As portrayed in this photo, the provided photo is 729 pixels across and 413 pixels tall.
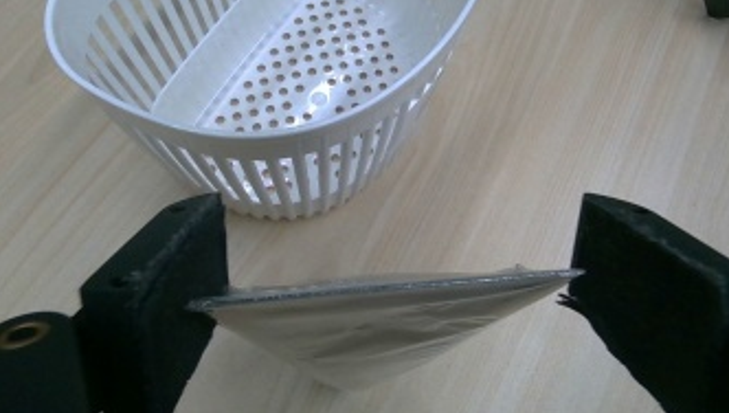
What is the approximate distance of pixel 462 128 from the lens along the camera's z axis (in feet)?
0.81

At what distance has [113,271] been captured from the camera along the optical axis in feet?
0.23

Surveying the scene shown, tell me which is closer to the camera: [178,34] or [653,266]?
[653,266]

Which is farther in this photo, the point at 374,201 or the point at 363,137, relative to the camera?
the point at 374,201

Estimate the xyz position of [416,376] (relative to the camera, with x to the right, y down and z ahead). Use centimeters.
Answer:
(2.2, 7.3, 20.7)

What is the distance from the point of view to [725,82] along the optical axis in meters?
0.27

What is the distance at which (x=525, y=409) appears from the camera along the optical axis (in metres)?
0.21

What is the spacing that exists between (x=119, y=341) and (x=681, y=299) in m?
0.08

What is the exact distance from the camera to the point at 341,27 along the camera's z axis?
0.26m

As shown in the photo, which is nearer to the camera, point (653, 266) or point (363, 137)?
point (653, 266)

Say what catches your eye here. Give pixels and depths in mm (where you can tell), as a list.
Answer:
- white slotted plastic basket [277,141]: 131 mm
- flat silvery pouch [387,321]

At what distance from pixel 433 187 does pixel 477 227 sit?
2.8 cm

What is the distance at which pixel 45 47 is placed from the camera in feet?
0.81

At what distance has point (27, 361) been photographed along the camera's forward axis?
0.191 feet

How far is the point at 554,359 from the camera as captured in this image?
213 mm

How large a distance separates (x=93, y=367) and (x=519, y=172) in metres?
0.21

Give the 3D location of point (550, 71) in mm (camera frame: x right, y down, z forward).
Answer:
(102, -75, 261)
